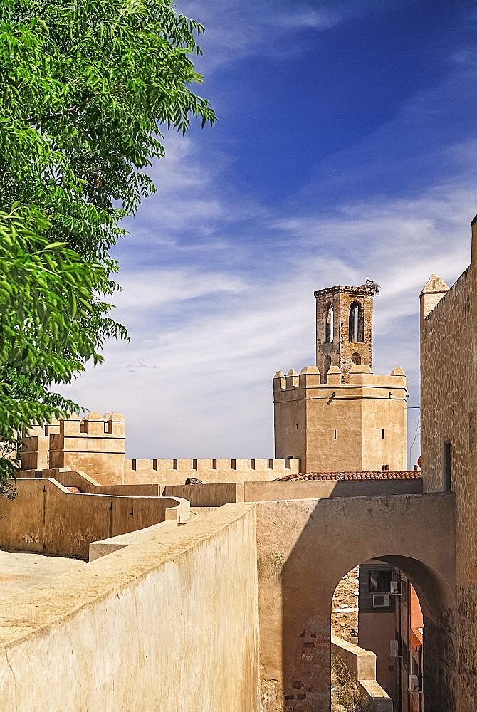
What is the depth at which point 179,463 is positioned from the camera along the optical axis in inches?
1144

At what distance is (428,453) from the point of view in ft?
64.1

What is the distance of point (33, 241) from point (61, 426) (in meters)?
20.5

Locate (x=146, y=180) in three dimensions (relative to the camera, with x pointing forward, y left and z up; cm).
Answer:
(1180, 143, 271)

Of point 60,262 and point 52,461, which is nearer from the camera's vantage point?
point 60,262

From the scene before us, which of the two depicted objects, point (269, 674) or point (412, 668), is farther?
point (412, 668)

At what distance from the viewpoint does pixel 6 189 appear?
9398mm

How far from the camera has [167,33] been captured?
11594mm

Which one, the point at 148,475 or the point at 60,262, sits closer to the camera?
the point at 60,262

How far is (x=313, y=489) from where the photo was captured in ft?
64.6

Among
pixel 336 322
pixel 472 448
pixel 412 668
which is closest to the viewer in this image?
pixel 472 448

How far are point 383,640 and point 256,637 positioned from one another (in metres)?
21.5

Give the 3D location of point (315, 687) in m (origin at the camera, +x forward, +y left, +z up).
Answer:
(15.31, -1.55, -6.65)

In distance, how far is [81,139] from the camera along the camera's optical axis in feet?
33.8

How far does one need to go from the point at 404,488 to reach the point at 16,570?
10.8 meters

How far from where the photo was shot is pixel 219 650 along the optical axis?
727cm

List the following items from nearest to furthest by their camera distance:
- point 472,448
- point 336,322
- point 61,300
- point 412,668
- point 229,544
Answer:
point 61,300 < point 229,544 < point 472,448 < point 412,668 < point 336,322

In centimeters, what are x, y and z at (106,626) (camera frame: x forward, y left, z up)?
(346, 60, -123)

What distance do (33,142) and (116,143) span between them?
2304mm

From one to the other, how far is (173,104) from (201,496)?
36.9ft

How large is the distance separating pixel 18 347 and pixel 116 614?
458 centimetres

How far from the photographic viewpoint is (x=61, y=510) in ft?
57.0

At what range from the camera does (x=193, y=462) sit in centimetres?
2925
